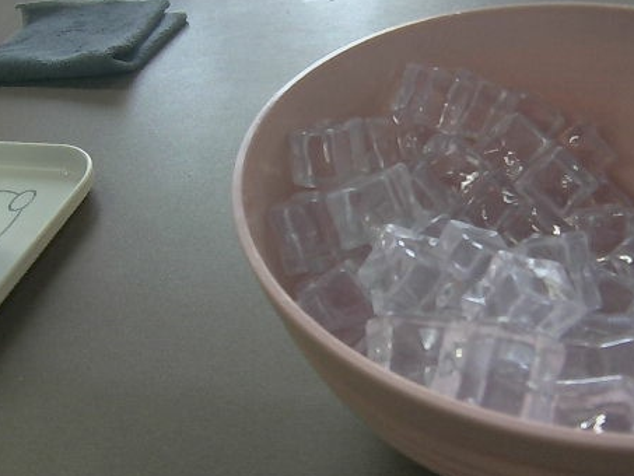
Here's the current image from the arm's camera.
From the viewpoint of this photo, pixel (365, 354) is 18 cm away.
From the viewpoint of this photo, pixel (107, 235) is 34 cm away.
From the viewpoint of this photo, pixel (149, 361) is 27 cm away.
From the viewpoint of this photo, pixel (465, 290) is 18 cm away.
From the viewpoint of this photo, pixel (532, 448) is 13 cm away.
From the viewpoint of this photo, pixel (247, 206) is 19 cm away.
